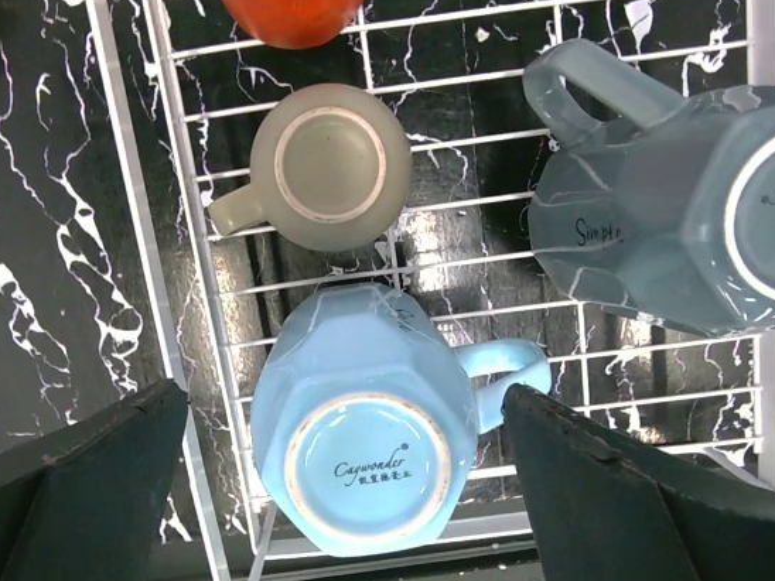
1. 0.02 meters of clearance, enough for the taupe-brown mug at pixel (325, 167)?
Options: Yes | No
No
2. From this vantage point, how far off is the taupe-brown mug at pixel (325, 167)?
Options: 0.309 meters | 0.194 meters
0.194 meters
